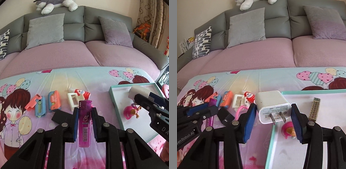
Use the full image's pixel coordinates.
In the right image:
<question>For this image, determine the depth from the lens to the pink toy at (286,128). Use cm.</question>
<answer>16.9</answer>
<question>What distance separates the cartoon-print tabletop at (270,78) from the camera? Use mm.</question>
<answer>354</answer>
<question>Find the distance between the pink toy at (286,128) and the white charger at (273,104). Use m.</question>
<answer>0.098</answer>
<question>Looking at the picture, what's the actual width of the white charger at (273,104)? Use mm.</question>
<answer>40</answer>
